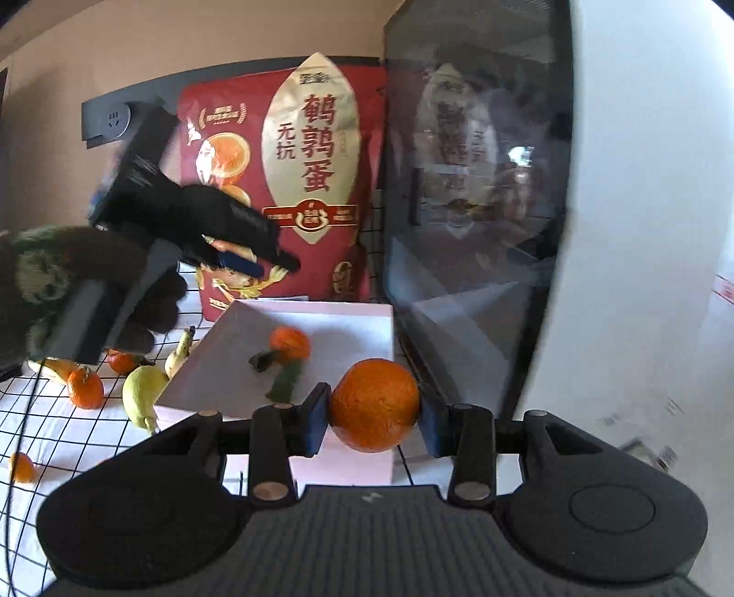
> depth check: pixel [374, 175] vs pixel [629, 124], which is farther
Pixel [374, 175].
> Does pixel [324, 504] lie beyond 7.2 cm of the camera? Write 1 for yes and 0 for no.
0
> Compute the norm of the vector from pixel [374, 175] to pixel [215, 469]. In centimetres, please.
39.4 cm.
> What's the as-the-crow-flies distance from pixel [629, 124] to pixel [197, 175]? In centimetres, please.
44.0 cm.
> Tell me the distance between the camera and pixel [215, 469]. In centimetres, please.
6.8 cm.
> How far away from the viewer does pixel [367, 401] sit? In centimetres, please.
11.3 cm.
